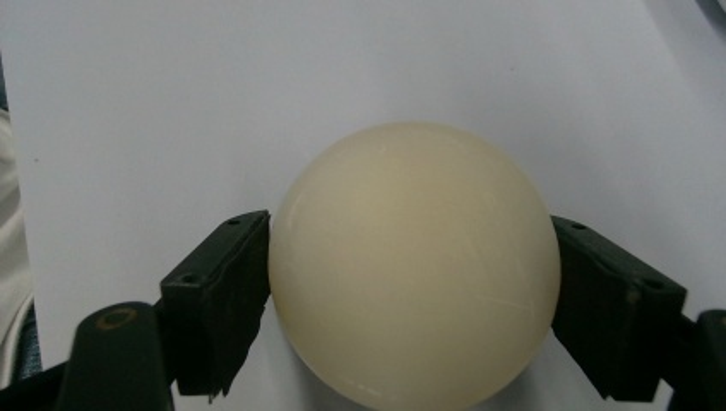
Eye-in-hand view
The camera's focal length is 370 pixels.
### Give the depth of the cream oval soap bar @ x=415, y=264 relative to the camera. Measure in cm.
6.5 centimetres

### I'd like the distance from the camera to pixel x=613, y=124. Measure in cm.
11.9 centimetres

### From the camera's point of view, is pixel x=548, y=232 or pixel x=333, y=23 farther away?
pixel x=333, y=23

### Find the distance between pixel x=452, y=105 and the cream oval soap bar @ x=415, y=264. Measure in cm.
7.4 centimetres

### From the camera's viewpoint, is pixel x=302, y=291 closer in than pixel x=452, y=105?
yes

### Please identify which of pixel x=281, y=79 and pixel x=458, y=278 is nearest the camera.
pixel x=458, y=278

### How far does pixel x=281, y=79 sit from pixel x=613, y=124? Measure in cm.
11.0 centimetres

